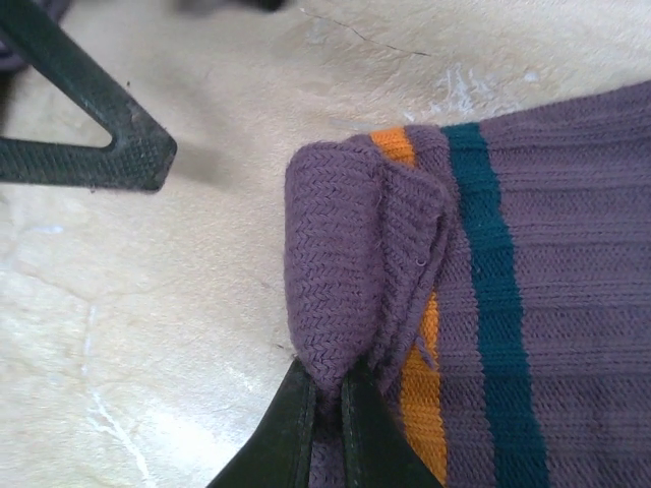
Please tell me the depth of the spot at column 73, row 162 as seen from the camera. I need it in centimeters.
9.3 centimeters or so.
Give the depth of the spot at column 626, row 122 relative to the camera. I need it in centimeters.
I'd say 9.2 centimeters.
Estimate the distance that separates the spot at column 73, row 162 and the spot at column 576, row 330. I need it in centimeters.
Just about 11.7 centimeters.
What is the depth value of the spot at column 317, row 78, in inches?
Somewhere near 5.2 inches.
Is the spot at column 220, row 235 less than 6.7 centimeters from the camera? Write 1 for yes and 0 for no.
0
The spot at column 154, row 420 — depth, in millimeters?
That's 115 millimeters.
